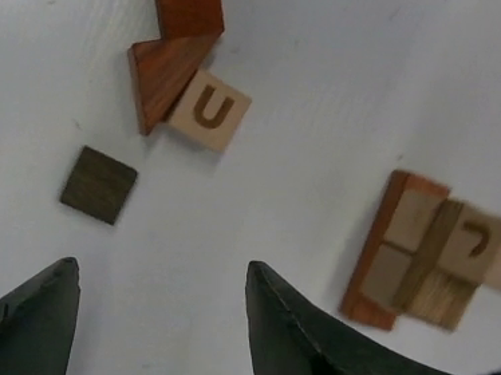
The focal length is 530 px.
I'm about to grab the dark brown flat square @ (99, 184). How wide is it, in millimeters? Roughly is fine. -> From the image, the width of the dark brown flat square @ (99, 184) is estimated at 30 millimetres.
How far into the scene is the dark brown flat square @ (99, 184), counting from the camera, in millimeters? Roughly is fine. -> The estimated depth of the dark brown flat square @ (99, 184) from the camera is 255 millimetres.
